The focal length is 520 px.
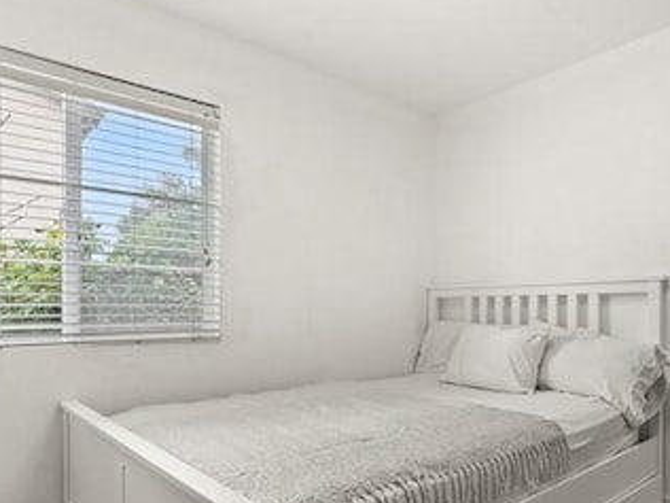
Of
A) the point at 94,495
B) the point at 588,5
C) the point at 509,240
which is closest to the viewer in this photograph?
the point at 94,495

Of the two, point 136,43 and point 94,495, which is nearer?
point 94,495

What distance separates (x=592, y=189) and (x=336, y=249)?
1.50 meters

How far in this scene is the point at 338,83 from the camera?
3.31 metres

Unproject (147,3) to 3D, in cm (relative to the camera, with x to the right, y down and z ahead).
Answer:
(-77, -107, 273)

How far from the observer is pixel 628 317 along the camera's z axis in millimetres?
2429

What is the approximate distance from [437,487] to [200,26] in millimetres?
2435

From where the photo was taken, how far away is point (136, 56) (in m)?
2.70

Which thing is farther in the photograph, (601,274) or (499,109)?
(499,109)

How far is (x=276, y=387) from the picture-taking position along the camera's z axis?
2858mm

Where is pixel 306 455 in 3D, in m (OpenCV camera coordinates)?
(-0.07, 0.57, 1.44)

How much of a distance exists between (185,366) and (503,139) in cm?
224

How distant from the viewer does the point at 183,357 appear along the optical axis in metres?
2.62

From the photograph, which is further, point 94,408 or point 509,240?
point 509,240

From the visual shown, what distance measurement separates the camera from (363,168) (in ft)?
11.0

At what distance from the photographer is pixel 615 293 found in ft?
8.12

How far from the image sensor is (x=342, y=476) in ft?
4.11

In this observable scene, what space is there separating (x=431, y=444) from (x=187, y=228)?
171 cm

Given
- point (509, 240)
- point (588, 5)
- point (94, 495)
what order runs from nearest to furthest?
point (94, 495)
point (588, 5)
point (509, 240)

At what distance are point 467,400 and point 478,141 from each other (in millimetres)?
1893

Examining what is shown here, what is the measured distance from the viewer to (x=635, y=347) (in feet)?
7.08

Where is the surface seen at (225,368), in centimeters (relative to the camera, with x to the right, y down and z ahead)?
(-51, 60, 272)

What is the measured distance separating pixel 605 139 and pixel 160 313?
2.39 meters
